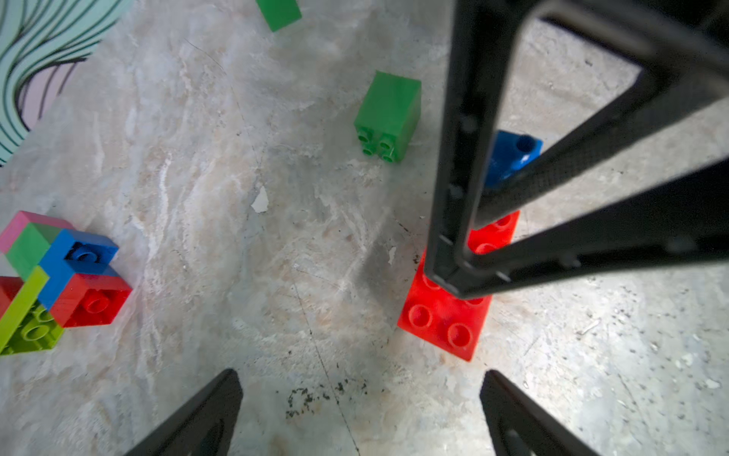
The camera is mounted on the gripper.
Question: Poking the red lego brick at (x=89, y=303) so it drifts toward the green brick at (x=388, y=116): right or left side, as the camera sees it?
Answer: left

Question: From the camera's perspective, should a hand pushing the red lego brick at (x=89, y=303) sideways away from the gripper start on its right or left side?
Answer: right

